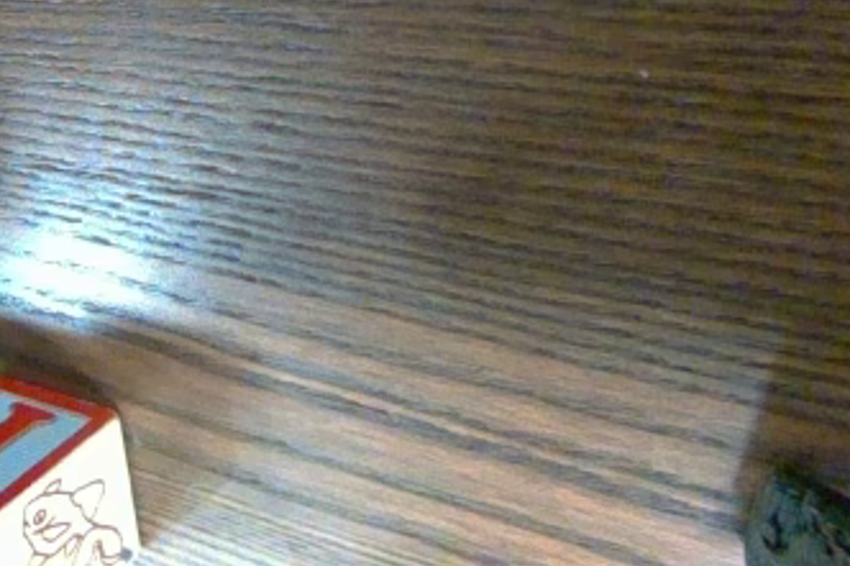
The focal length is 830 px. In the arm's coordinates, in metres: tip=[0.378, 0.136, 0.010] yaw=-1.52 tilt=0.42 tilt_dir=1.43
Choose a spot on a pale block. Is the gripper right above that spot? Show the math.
Pale block: pixel (32, 441)
Where the gripper would land: (425, 403)
Gap right in the image: about -0.063 m
Gap up in the image: about -0.017 m
Image right, in the arm's axes = (cos(yaw), sin(yaw)) = (cos(-1.52), sin(-1.52)) = (0.051, -0.999)
Image up, in the arm's axes = (-sin(yaw), cos(yaw)) = (0.999, 0.051)
Move = gap right * image right + gap up * image up = -0.063 * (0.051, -0.999) + (-0.017) * (0.999, 0.051) = (-0.020, 0.062) m
Goal = tip + move = (0.378, 0.136) + (-0.020, 0.062) = (0.358, 0.198) m
Length of the move = sqrt((-0.020)^2 + 0.062^2) = 0.065 m
Lined up (within 0.02 m)? 0.065 >= 0.02, so no
